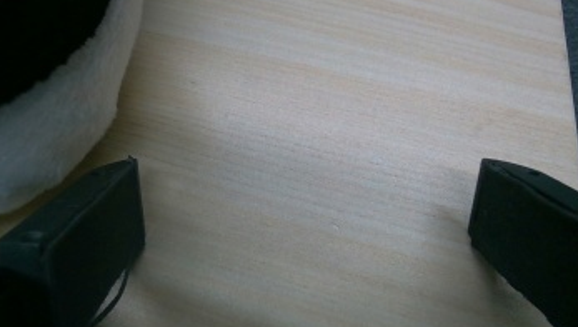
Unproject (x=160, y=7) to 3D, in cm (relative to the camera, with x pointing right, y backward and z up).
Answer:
(-5.1, -13.8, 6.1)

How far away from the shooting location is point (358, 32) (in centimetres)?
13.4

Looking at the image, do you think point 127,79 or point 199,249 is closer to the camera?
point 199,249

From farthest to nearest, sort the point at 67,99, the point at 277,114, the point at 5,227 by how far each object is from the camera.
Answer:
the point at 277,114, the point at 5,227, the point at 67,99

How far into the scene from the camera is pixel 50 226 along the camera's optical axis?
56 millimetres

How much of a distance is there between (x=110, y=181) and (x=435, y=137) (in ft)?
0.309

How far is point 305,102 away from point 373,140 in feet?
0.083

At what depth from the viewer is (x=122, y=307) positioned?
0.302ft

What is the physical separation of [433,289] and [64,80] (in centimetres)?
9.8

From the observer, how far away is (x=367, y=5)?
0.140 meters

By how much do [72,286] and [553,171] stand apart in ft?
0.420

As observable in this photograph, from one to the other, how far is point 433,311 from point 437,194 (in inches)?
1.26

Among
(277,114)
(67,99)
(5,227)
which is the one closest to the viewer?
(67,99)

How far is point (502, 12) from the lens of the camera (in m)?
0.141

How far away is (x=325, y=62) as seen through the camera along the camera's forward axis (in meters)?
0.127

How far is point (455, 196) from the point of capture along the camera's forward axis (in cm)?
10.8

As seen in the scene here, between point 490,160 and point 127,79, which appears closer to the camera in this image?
point 490,160

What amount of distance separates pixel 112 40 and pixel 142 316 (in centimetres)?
6.7

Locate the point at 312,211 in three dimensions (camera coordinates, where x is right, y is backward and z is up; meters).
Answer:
(0.007, -0.105, -0.013)

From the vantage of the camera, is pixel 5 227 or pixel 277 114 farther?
pixel 277 114

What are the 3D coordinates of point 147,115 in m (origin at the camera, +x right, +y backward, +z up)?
(-0.047, -0.116, 0.016)

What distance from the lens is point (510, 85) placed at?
0.126 m

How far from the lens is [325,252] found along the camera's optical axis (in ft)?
0.327
